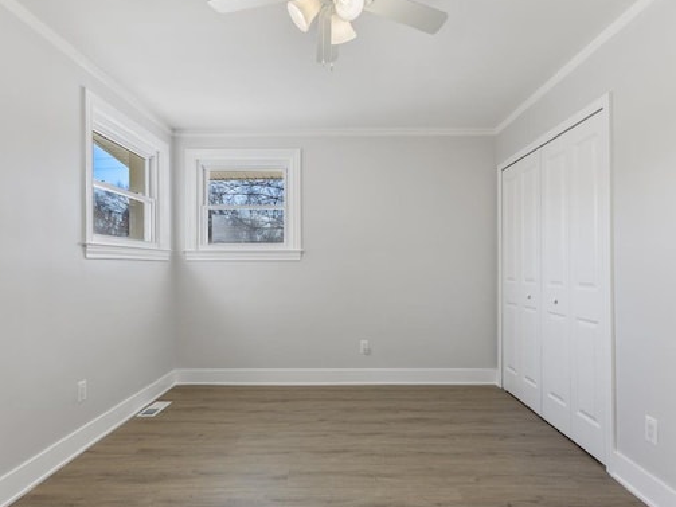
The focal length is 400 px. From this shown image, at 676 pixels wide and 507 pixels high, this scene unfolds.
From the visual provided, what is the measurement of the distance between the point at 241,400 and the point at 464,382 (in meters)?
2.11

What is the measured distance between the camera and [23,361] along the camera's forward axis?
2051 mm

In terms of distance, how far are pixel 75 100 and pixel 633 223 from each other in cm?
329

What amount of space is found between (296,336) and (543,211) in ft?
7.97

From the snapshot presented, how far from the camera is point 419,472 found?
7.15ft

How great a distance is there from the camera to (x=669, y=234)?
1.81m

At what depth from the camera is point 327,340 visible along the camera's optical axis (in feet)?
12.7

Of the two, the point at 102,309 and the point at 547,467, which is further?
the point at 102,309

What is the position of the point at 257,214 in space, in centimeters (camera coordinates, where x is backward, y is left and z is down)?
(-404, 81, -39)

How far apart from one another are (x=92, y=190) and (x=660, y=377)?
11.1ft

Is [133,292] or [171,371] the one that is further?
[171,371]

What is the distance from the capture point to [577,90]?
8.34 feet

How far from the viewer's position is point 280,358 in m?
3.88

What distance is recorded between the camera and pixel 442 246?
390cm

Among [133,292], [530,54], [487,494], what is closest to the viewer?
[487,494]

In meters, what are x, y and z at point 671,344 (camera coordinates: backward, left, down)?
(-1.78, -1.52, 0.42)

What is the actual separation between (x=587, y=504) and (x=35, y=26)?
148 inches

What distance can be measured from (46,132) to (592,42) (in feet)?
10.4

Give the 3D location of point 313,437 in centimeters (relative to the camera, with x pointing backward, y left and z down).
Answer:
(-265, 16, 125)

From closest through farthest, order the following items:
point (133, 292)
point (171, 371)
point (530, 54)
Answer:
1. point (530, 54)
2. point (133, 292)
3. point (171, 371)

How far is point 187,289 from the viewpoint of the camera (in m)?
3.92

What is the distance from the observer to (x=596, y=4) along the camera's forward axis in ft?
6.71
